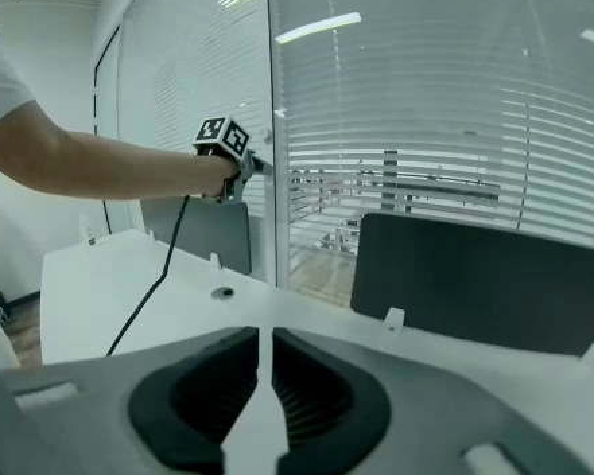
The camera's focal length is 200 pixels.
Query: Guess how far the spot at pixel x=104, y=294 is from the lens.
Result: 0.466 meters.
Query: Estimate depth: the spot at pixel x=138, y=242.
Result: 0.866 meters.
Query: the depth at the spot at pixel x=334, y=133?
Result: 0.415 meters.
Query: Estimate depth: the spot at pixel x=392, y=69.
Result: 0.322 meters.
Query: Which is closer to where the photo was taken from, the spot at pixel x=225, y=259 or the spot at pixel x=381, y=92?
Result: The spot at pixel x=381, y=92.
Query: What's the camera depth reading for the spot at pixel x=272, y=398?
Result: 0.283 meters.
